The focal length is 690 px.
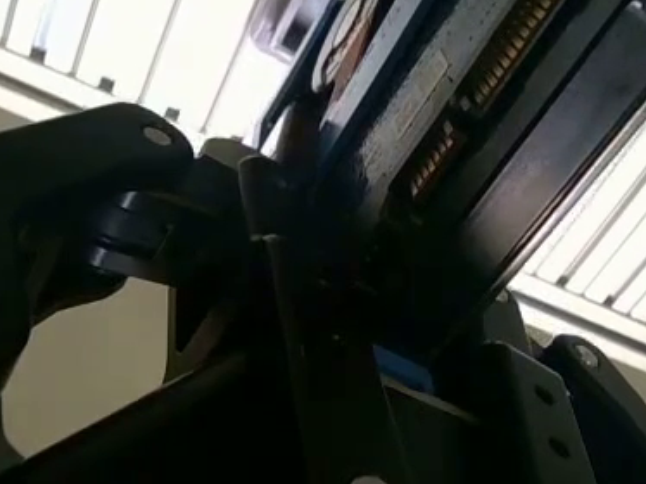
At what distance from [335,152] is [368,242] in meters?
0.027

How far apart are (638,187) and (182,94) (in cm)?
28.3

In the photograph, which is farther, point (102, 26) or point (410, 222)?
point (102, 26)

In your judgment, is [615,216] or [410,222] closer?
[410,222]

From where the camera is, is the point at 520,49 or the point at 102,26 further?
the point at 102,26

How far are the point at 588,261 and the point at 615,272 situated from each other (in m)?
0.022

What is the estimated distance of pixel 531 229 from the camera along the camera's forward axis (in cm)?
10.1

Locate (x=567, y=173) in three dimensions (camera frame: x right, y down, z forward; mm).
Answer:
(35, -10, 96)

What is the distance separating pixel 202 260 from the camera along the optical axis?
0.112 meters

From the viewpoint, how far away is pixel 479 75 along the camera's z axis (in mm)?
102

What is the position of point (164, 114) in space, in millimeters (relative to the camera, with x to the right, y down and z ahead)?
(-93, -75, 400)

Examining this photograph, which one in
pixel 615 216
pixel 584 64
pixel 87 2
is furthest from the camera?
pixel 615 216

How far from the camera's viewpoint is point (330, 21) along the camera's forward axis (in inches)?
7.18

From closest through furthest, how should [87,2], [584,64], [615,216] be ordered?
[584,64] → [87,2] → [615,216]

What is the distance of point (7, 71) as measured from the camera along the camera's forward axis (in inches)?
15.29

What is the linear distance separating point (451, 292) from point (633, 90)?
0.040 meters

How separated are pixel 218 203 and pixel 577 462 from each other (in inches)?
2.59

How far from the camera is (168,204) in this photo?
4.17 inches

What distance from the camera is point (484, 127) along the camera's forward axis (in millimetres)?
102

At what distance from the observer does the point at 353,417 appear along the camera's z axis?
77 millimetres

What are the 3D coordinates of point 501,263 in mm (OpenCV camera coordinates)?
(27, 3, 104)

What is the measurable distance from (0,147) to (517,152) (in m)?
0.072

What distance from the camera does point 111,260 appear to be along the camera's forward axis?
10.5 centimetres
